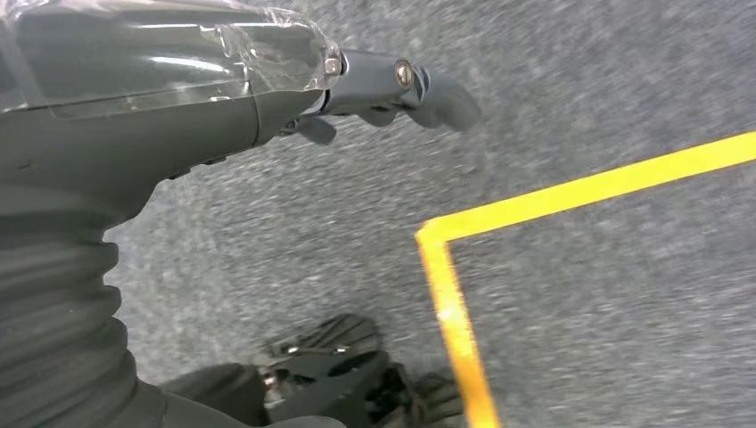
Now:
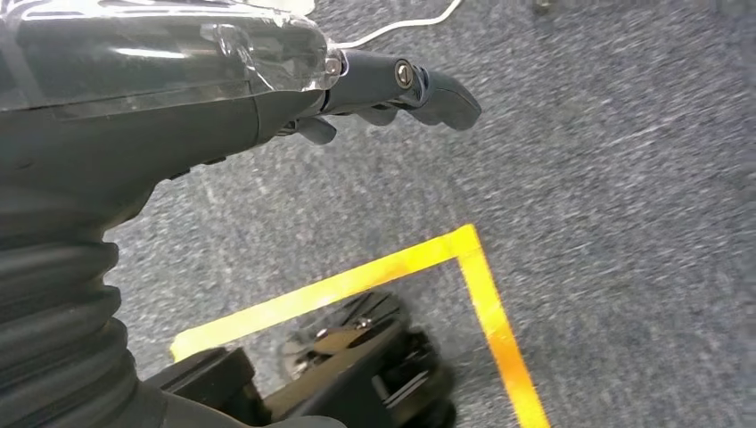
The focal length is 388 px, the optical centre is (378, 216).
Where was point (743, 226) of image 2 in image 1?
out of view
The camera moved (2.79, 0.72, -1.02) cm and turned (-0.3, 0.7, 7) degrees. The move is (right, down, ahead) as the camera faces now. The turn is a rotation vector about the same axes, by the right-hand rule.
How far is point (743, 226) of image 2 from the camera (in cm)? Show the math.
In image 1: out of view, so can't triangulate
Estimated depth ≈ 48.2 cm
